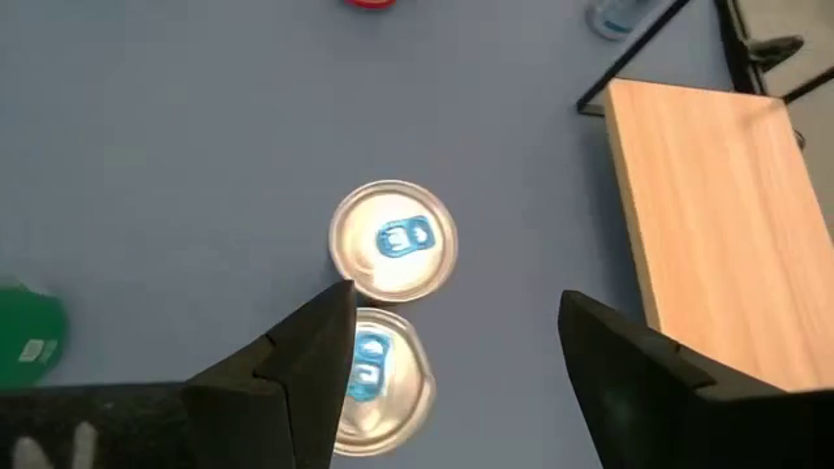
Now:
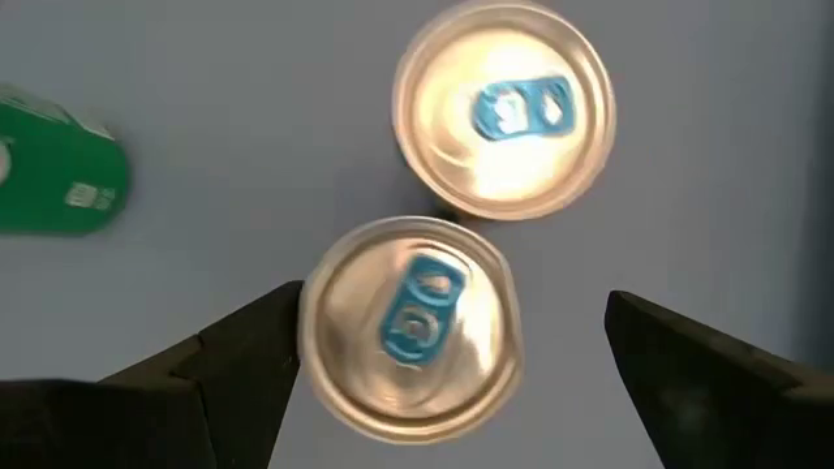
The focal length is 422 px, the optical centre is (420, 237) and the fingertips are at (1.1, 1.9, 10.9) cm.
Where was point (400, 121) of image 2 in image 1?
[334, 251]
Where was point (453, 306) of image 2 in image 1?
[384, 358]
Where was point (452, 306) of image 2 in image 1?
[384, 359]
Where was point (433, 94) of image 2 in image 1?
[351, 232]
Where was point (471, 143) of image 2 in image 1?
[377, 259]
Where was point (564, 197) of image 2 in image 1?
[435, 283]
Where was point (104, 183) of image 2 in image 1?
[50, 334]
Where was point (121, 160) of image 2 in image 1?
[60, 314]
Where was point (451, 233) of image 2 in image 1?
[375, 315]
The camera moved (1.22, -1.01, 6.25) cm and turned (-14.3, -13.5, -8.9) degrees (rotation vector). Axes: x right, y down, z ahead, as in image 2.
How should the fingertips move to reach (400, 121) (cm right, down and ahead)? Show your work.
Same point in image 1: (334, 251)
Lens distortion: small
With the camera's turn undone = (334, 251) rotated by (14.3, 13.5, 8.9) degrees = (441, 139)
Disparity in x = 441 - 400 = 41 px
Pixels from centre = 441 - 420 = 21 px
Depth = (focal length × move right - pixels from centre × move ahead) / disparity = (422 × 1.22 - 21 × 6.25) / 41 = (514.84 - 131.25) / 41 = 383.59 / 41 = 9.4 cm
Right of the camera = (x - centre x) × depth / focal length = (400 - 420) × 9.4 / 422 = -0.4 cm
Down from the camera = (y - centre y) × depth / focal length = (121 - 237) × 9.4 / 422 = -2.6 cm
Offset = (right, down, depth) - fingertips = (-0.4, -2.6, 9.4) - (1.1, 1.9, 10.9) = (-1.5, -4.5, -1.5) cm
Between the fingers? no
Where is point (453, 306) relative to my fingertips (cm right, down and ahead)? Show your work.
Same point in image 1: (384, 358)
Lens distortion: small
With the camera's turn undone = (384, 358) rotated by (14.3, 13.5, 8.9) degrees = (474, 251)
Disparity in y = 251 - 306 = -55 px
Pixels from centre = 251 - 237 = 14 px
Depth = (focal length × move down - pixels from centre × move ahead) / disparity = (422 × (-1.01) - 14 × 6.25) / (-55) = (-426.22 - 87.5) / (-55) = -513.72 / (-55) = 9.3 cm
Right of the camera = (x - centre x) × depth / focal length = (453 - 420) × 9.3 / 422 = 0.7 cm
Down from the camera = (y - centre y) × depth / focal length = (306 - 237) × 9.3 / 422 = 1.5 cm
Offset = (right, down, depth) - fingertips = (0.7, 1.5, 9.3) - (1.1, 1.9, 10.9) = (-0.4, -0.4, -1.6) cm
Between the fingers? yes
